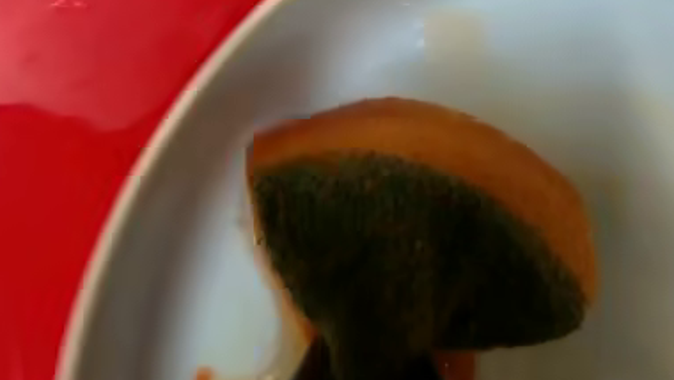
Question: Say the depth of the orange sponge seen at (419, 219).
A. 114 mm
B. 164 mm
C. 54 mm
D. 79 mm
Answer: D. 79 mm

Question: distance from camera to the point at (84, 334)?
A. 93 mm
B. 169 mm
C. 52 mm
Answer: A. 93 mm

Question: How far back from the lens is the point at (31, 126)?
A. 58 mm
B. 88 mm
Answer: B. 88 mm

Question: Say whether the point at (646, 91) is located less than 65 mm from the camera that shot this.
A. No
B. Yes
Answer: A. No

Question: How far is the point at (91, 71) from me, looking through this camera?
A. 168 mm
B. 89 mm
C. 318 mm
Answer: B. 89 mm

Question: So how far away from us is the point at (274, 350) in this picture?
A. 98 mm
B. 201 mm
C. 413 mm
Answer: A. 98 mm

